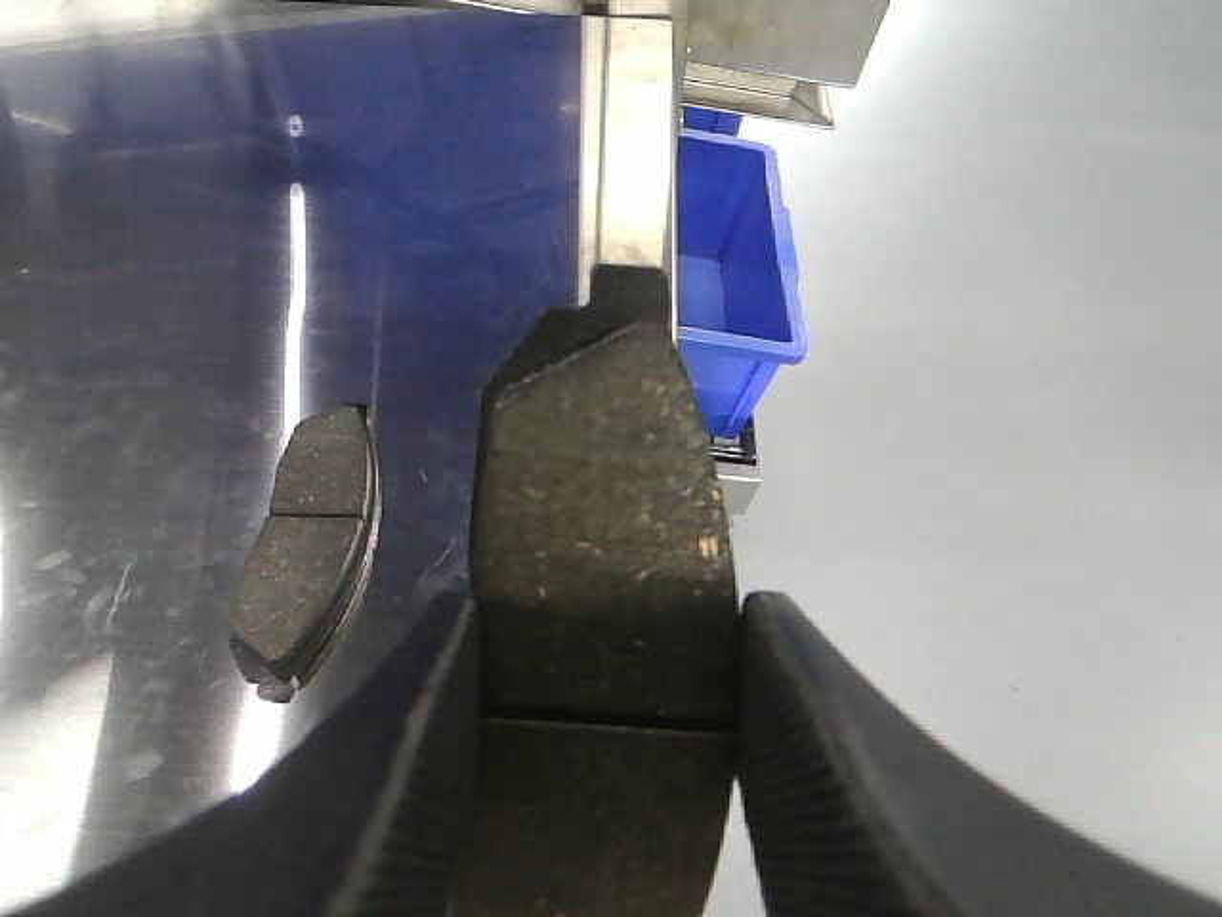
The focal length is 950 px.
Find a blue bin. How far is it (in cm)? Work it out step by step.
Location: (739, 306)
Edge pixels: (742, 140), (742, 428)
Size in the image = 428 - 140 = 288 px
Actual size ≈ 35.9 cm
Distance = focal length × actual size / size in the image = 950 × 35.9 / 288 = 118.4 cm
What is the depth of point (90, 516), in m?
0.332
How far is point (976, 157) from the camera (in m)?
1.751
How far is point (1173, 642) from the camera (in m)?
1.190
